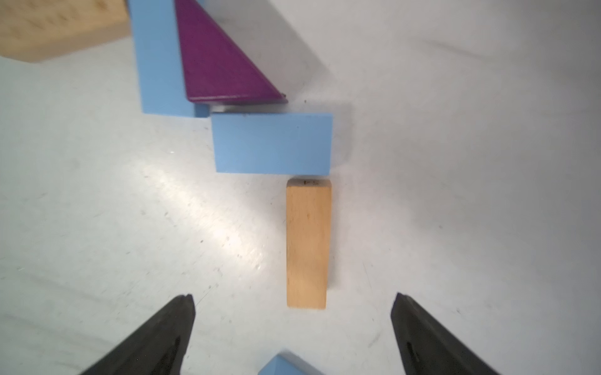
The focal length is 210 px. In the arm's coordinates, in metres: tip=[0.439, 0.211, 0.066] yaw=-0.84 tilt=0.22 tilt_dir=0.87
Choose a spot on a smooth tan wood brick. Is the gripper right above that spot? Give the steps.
Smooth tan wood brick: at (307, 243)
Spot straight below the gripper: (298, 270)
Offset right in the image ~ 0.005 m
Offset up in the image ~ 0.017 m
Image right, in the arm's axes = (cos(yaw), sin(yaw)) = (cos(-0.84), sin(-0.84)) = (0.667, -0.745)
Image up, in the arm's axes = (-sin(yaw), cos(yaw)) = (0.745, 0.667)
Move = offset right * image right + offset up * image up = 0.005 * (0.667, -0.745) + 0.017 * (0.745, 0.667) = (0.016, 0.008) m
New position = tip + move = (0.439, 0.211) + (0.016, 0.008) = (0.455, 0.219) m
Distance to move = sqrt(0.016**2 + 0.008**2) = 0.018 m
Lined up (within 0.02 m)? 0.018 < 0.02, so yes
